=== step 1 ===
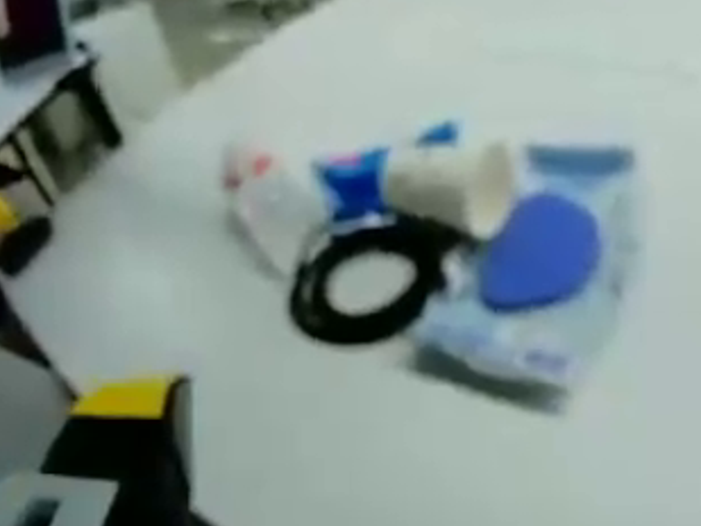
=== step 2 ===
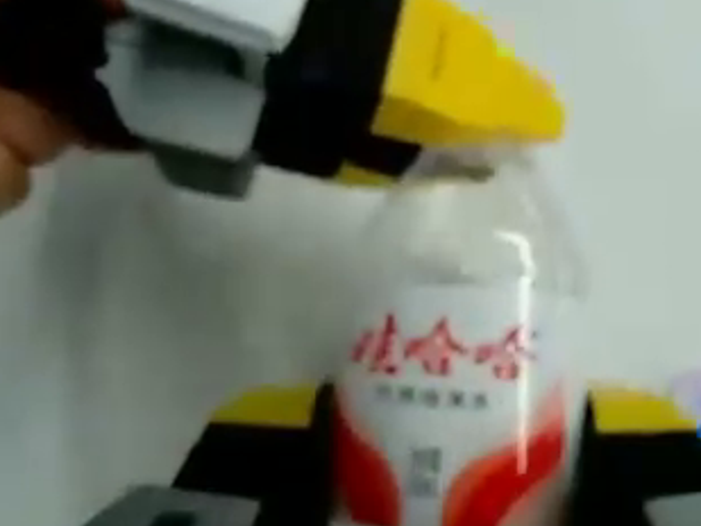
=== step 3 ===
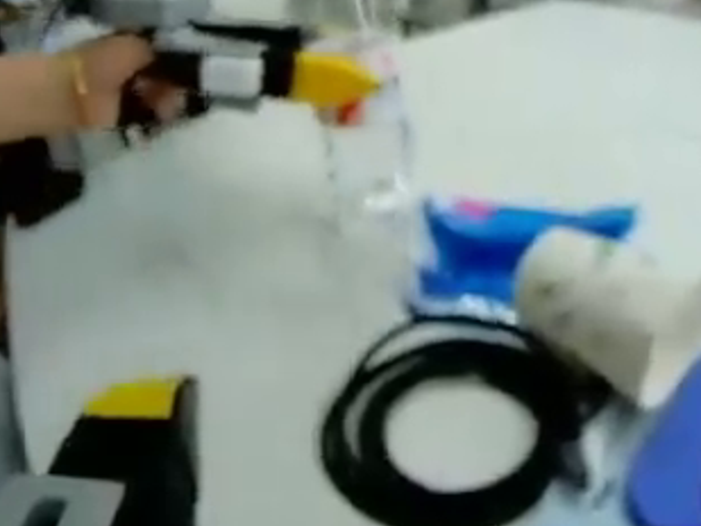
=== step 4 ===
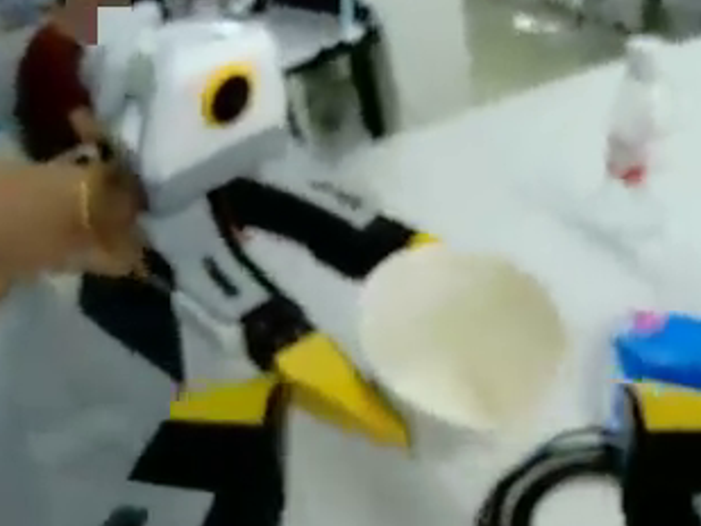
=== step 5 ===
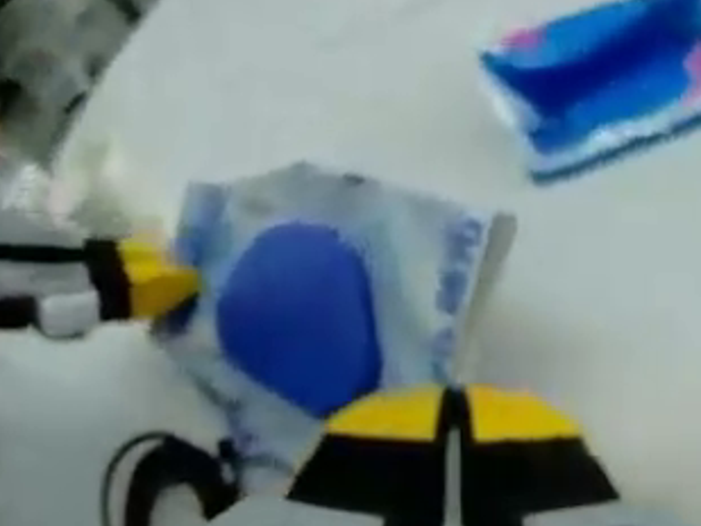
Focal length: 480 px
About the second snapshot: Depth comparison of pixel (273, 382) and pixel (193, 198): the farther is pixel (193, 198).
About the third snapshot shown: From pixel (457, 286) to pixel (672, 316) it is 0.13 m.
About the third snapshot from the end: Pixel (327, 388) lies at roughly 0.24 m from the camera.
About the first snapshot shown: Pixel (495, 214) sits 0.33 m from the camera.
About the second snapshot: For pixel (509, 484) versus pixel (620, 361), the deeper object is pixel (620, 361).
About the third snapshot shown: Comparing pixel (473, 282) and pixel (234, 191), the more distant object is pixel (234, 191).
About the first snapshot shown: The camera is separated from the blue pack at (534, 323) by 0.28 m.
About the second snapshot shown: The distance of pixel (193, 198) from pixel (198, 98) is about 0.16 m.
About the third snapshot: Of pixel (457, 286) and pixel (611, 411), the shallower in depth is pixel (611, 411).
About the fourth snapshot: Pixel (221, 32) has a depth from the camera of 0.17 m.
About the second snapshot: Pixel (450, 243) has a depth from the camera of 0.09 m.
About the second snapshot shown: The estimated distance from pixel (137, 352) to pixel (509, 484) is 0.16 m.
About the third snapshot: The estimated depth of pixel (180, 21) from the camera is 0.25 m.
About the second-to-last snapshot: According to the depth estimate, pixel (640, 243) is 0.37 m from the camera.
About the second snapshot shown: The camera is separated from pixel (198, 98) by 0.07 m.
